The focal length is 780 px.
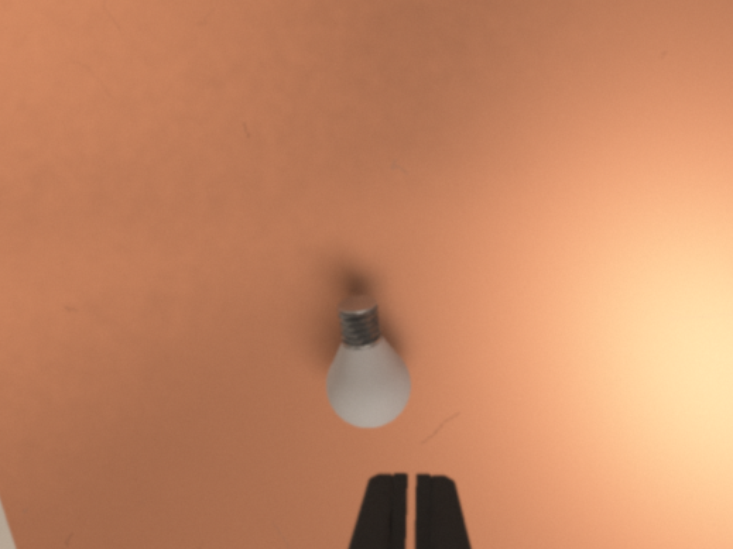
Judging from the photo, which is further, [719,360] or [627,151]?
[719,360]

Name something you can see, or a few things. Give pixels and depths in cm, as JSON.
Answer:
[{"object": "bulb", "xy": [366, 369], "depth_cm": 22.2}]

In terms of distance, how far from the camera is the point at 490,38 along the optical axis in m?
0.207

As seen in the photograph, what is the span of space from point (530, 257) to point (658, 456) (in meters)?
0.083

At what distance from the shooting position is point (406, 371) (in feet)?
0.754

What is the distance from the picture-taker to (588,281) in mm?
230

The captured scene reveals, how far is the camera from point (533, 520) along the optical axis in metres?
0.264

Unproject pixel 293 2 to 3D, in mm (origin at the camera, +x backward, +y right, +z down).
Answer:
(-207, -19, -71)

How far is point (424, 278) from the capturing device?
0.767 ft

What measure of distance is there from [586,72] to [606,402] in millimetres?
103

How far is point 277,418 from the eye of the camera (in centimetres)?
25.6

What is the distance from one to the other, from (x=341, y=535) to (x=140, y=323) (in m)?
0.101

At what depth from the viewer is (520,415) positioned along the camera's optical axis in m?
0.249

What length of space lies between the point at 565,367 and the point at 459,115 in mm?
86

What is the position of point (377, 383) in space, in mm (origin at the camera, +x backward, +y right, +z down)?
(-222, 3, 31)

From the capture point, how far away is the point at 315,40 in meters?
0.210
